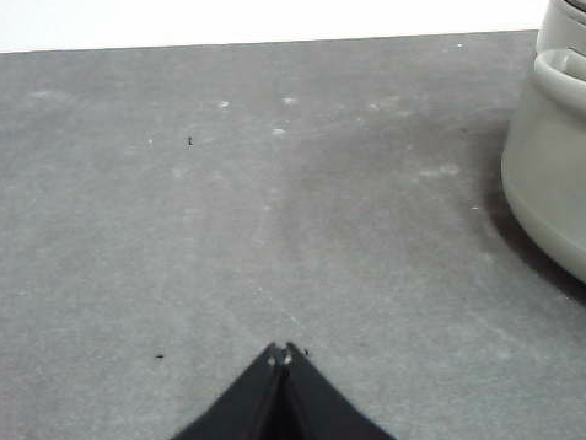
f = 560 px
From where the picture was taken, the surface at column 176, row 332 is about 28.4 cm away.
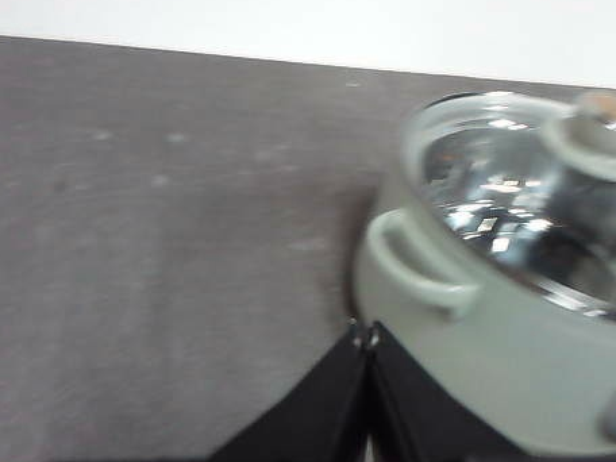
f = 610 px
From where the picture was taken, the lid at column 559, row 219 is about 48.6 cm away.
